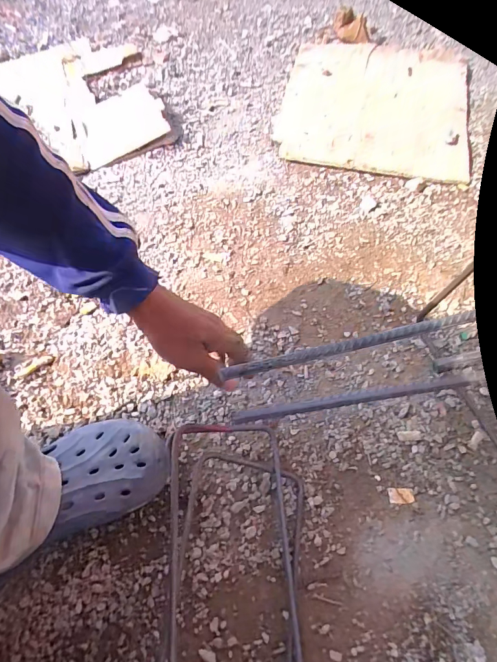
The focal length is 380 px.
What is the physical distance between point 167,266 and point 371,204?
14.15 inches

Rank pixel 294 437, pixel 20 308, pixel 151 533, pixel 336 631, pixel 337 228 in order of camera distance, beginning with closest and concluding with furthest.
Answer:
1. pixel 336 631
2. pixel 151 533
3. pixel 294 437
4. pixel 20 308
5. pixel 337 228

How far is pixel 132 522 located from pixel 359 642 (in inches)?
10.16

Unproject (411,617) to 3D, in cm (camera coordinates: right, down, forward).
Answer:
(16.3, 28.5, 37.8)

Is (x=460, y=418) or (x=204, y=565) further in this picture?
(x=460, y=418)

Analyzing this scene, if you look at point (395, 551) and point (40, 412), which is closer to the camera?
point (395, 551)

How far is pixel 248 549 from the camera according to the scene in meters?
0.407

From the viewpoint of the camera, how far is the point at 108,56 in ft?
2.778

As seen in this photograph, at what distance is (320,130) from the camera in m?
0.726

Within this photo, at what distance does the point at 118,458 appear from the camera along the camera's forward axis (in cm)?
40.2

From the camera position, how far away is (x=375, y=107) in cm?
76.1

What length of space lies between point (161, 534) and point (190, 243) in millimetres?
421

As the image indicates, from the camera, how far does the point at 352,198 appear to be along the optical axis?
0.658 meters

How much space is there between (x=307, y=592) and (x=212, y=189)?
0.609 meters

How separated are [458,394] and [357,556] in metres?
0.232

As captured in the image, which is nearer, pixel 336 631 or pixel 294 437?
pixel 336 631

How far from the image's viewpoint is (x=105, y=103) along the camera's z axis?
31.29 inches

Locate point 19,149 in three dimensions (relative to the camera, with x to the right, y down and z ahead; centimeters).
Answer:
(-16.0, -12.7, 26.4)

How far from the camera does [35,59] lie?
33.61 inches

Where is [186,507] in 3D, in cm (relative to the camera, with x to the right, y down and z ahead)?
(-6.9, 19.9, 42.7)

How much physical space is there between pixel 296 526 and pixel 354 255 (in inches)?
15.72

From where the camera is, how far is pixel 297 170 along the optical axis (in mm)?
699

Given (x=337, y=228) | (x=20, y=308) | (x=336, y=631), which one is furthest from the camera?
(x=337, y=228)
